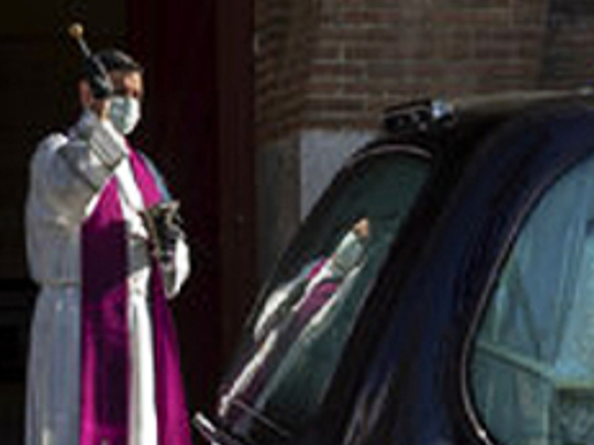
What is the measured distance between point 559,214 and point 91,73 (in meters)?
2.65

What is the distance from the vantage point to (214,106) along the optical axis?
352 inches

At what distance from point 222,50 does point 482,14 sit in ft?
4.30

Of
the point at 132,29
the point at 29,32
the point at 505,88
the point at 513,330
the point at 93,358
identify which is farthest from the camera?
the point at 29,32

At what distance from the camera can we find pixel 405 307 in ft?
12.7

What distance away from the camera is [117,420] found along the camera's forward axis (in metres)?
6.05

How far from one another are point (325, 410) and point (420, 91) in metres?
4.03

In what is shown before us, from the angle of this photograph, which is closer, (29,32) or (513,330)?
(513,330)

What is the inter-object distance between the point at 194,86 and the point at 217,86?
2.19 feet

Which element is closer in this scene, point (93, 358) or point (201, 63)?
point (93, 358)

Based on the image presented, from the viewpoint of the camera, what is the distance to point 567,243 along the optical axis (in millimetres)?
3920

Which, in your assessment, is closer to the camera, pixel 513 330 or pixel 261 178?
pixel 513 330

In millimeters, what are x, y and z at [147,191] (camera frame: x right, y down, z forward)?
(-556, -116, 6339)

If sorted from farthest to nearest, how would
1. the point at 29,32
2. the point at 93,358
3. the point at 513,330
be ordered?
1. the point at 29,32
2. the point at 93,358
3. the point at 513,330

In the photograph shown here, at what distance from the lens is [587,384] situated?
383cm

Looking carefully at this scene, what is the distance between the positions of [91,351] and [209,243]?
2960 mm

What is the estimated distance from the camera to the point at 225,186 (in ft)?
27.6

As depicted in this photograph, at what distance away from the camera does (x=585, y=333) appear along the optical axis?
3.85 metres

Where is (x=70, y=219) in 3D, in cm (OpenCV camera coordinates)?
(-81, -1, 608)

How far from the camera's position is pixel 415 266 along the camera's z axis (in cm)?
390

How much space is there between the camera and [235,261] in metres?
8.34

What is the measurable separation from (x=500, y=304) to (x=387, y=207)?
1.64ft

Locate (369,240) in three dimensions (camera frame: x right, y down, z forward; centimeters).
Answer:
(17, 4, 420)
